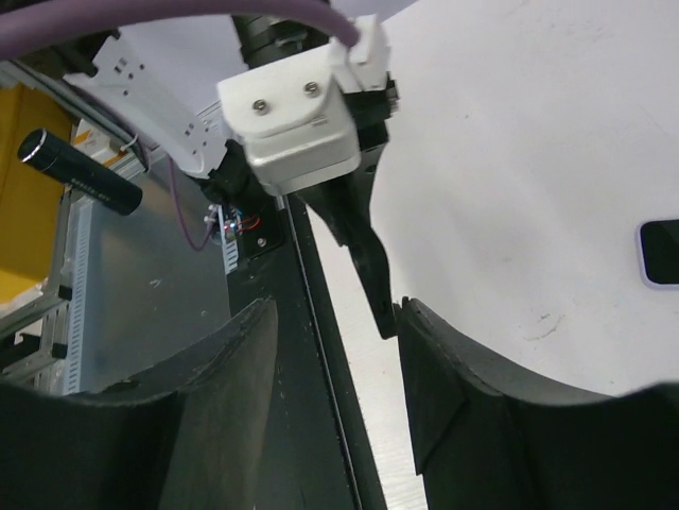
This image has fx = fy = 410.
Right now, the dark phone at <659, 236> is 427mm from the gripper tips.
